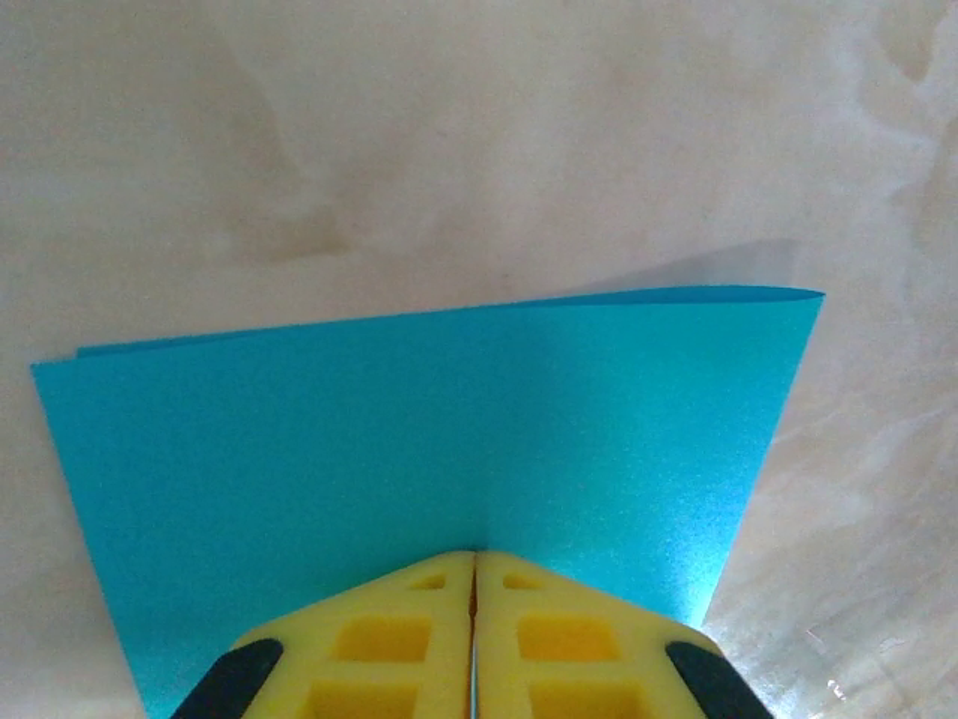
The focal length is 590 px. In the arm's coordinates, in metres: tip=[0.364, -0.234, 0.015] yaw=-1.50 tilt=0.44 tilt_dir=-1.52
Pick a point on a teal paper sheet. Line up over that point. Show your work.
Teal paper sheet: at (255, 472)
Where the gripper would land: (473, 578)
Gap right in the image ≈ -0.029 m
Gap up in the image ≈ 0.029 m
Image right, in the arm's axes = (cos(yaw), sin(yaw)) = (cos(-1.50), sin(-1.50)) = (0.071, -0.997)
Image up, in the arm's axes = (-sin(yaw), cos(yaw)) = (0.997, 0.071)
Move = gap right × image right + gap up × image up = -0.029 × (0.071, -0.997) + 0.029 × (0.997, 0.071) = (0.027, 0.031) m
Goal = tip + move = (0.364, -0.234) + (0.027, 0.031) = (0.391, -0.203) m
Length of the move = √(0.027² + 0.031²) = 0.041 m
Lined up already (within 0.02 m)? 0.041 ≥ 0.02, so no
